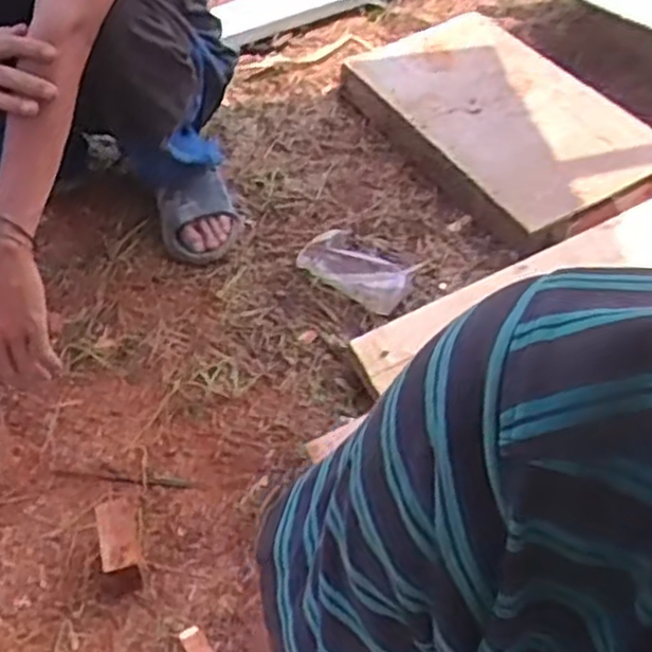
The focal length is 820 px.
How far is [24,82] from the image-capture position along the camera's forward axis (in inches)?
30.62

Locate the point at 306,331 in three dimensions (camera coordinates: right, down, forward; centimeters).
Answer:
(-2.8, 0.8, 114.3)

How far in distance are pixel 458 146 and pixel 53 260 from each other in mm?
652

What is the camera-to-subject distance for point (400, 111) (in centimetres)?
138.4

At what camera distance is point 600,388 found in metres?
0.218

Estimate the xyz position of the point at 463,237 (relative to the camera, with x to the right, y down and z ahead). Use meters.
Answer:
(0.209, -0.135, 1.253)

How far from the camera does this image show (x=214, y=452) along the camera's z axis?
1007mm

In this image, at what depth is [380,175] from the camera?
133.8cm

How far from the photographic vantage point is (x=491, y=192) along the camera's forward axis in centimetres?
126.6

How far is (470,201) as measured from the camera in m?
1.272

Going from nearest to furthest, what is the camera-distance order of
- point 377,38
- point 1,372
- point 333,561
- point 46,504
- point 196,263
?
point 333,561, point 1,372, point 46,504, point 196,263, point 377,38

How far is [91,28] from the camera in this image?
31.92 inches

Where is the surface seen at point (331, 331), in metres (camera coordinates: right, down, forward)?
(0.008, 0.008, 1.141)

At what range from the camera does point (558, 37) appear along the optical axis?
151.6 centimetres

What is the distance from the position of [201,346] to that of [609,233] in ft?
1.919

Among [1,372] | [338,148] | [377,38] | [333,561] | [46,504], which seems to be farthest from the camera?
[377,38]

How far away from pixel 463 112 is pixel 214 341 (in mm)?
588

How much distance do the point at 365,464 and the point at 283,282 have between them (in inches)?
36.22

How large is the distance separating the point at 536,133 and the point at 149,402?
0.746 m

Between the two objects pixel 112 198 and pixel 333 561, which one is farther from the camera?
pixel 112 198

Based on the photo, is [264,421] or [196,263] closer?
[264,421]

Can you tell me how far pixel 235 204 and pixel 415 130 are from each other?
340 millimetres

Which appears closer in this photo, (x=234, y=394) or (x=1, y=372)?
(x=1, y=372)
